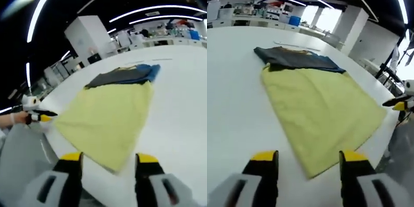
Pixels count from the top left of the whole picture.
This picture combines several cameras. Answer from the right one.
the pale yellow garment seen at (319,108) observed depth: 0.214 m.
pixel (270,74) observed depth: 0.230 m.
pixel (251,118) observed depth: 0.144 m.
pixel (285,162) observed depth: 0.120 m.
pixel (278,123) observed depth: 0.157 m.
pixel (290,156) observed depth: 0.128 m.
